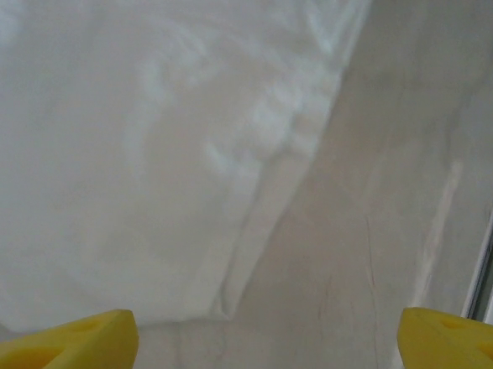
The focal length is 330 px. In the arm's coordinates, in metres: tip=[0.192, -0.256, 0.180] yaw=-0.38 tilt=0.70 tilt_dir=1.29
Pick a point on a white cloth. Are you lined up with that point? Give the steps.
White cloth: pixel (163, 122)
Spot straight below the gripper: (282, 300)
Gap right in the image ≈ -0.097 m
Gap up in the image ≈ 0.144 m
Image right, in the arm's axes = (cos(yaw), sin(yaw)) = (cos(-0.38), sin(-0.38)) = (0.929, -0.371)
Image up, in the arm's axes = (-sin(yaw), cos(yaw)) = (0.371, 0.929)
Move = gap right × image right + gap up × image up = -0.097 × (0.929, -0.371) + 0.144 × (0.371, 0.929) = (-0.037, 0.170) m
Goal = tip + move = (0.192, -0.256) + (-0.037, 0.170) = (0.155, -0.086) m
Length of the move = √((-0.037)² + 0.170²) = 0.174 m
Lined up (within 0.02 m)? 0.174 ≥ 0.02, so no
